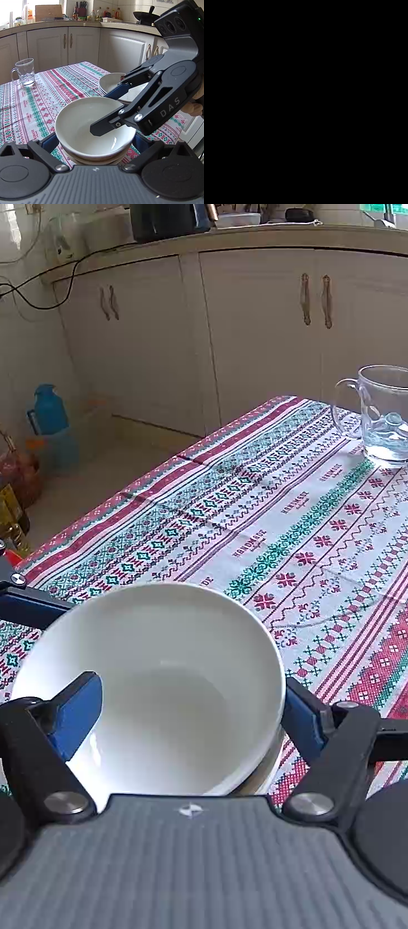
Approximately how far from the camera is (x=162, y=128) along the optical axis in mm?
281

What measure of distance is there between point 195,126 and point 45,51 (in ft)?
4.552

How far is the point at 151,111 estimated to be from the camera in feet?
0.270

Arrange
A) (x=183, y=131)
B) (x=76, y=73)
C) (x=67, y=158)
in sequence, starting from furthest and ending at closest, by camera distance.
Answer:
(x=183, y=131) > (x=76, y=73) > (x=67, y=158)

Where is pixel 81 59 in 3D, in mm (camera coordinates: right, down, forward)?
(-209, -445, 1172)

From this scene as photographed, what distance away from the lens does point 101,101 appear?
0.638 ft

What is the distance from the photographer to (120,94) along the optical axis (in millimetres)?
195

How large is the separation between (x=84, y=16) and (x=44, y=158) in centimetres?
163.1

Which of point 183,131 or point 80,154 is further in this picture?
point 183,131

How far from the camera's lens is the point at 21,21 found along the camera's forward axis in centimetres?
82.6

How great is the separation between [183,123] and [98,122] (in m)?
0.317

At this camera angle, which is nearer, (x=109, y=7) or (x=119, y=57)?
(x=119, y=57)

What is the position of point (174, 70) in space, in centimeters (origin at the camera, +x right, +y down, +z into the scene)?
(7.5, -3.2, 10.0)

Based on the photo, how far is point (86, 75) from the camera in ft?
1.668

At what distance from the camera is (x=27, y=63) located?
349mm

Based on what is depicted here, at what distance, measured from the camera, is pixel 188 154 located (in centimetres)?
6.5

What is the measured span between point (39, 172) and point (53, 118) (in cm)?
25.0

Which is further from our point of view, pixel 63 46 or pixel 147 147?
pixel 63 46

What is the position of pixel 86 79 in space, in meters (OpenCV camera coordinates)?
(-0.063, -0.093, 0.475)

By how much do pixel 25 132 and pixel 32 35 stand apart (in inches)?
34.69

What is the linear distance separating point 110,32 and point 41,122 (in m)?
1.080

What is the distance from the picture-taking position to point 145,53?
2.688 feet

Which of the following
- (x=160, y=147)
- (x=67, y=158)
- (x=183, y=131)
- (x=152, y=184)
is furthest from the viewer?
(x=183, y=131)
